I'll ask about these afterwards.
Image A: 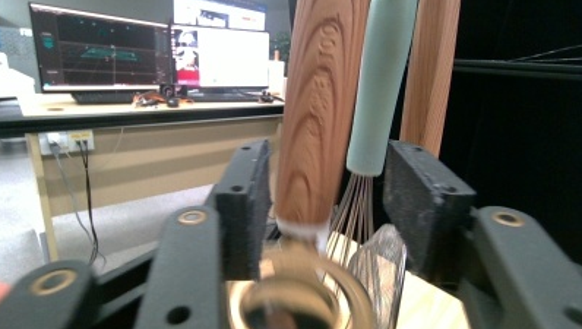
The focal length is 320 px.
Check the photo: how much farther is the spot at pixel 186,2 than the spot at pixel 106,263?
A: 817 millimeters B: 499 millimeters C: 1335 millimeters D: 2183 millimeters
D
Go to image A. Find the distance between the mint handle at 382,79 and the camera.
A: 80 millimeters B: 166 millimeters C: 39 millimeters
B
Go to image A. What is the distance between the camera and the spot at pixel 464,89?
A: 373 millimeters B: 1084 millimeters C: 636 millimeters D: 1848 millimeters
B
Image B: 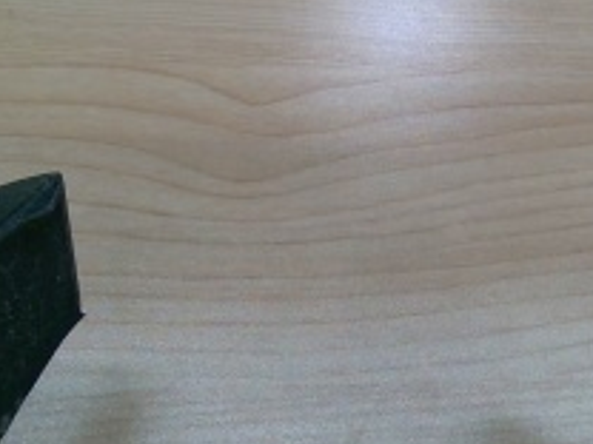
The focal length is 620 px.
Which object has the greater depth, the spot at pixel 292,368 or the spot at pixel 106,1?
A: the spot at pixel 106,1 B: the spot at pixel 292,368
A
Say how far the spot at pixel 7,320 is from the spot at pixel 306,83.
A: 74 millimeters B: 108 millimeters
B
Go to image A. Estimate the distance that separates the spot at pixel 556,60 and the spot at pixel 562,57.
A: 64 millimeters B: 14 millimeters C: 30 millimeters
B
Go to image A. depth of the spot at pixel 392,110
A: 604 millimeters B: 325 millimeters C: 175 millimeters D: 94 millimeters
C
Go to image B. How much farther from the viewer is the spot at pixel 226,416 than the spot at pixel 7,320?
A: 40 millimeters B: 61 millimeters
A
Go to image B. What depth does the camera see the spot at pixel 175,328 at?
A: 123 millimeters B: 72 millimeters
A
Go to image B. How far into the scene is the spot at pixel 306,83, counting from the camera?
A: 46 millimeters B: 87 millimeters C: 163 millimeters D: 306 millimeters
C
